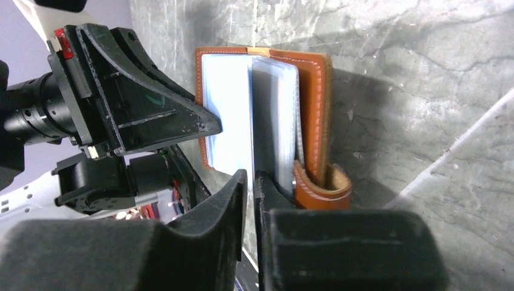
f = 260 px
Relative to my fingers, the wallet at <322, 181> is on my right.
